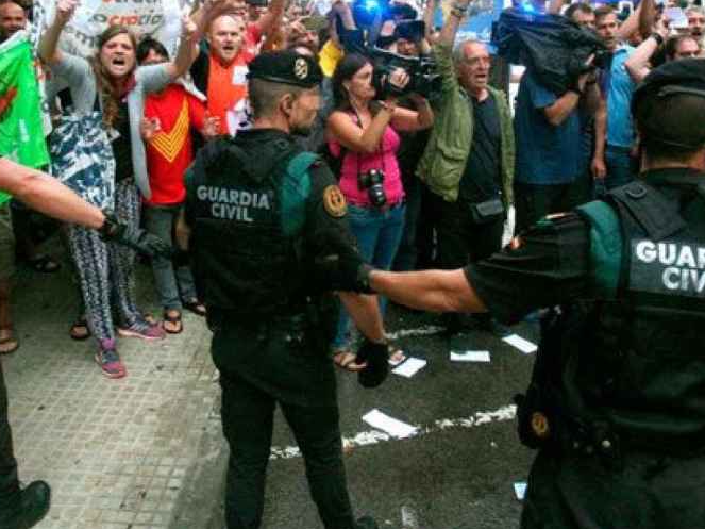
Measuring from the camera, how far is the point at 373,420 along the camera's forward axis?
4.70 metres

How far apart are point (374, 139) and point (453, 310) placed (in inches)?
93.9

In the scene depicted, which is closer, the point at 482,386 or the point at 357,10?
the point at 482,386

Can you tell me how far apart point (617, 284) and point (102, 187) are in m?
3.53

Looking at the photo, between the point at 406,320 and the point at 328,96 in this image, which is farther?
the point at 406,320

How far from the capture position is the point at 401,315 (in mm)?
6319

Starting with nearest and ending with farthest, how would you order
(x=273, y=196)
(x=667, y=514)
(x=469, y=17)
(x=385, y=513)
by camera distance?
(x=667, y=514), (x=273, y=196), (x=385, y=513), (x=469, y=17)

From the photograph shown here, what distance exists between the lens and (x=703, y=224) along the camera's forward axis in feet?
7.12

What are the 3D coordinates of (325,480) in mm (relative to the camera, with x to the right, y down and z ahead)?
(-111, 881, 3142)

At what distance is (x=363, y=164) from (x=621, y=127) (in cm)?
256

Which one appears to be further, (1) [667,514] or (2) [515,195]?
(2) [515,195]

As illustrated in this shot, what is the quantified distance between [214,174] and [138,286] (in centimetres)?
364

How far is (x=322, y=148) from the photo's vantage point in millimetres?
5170

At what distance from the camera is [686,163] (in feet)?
7.35

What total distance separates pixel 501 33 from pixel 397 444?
3462 millimetres

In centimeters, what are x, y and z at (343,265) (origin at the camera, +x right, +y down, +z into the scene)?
(-3, 0, 272)

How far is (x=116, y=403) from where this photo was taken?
14.8ft

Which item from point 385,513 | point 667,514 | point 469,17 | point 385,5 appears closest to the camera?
point 667,514

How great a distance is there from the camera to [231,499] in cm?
308

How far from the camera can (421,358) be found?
18.2 feet

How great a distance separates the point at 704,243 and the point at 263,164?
148 cm

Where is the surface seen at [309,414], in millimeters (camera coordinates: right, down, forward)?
(-170, 594, 3040)

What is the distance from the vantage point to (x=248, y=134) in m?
2.98
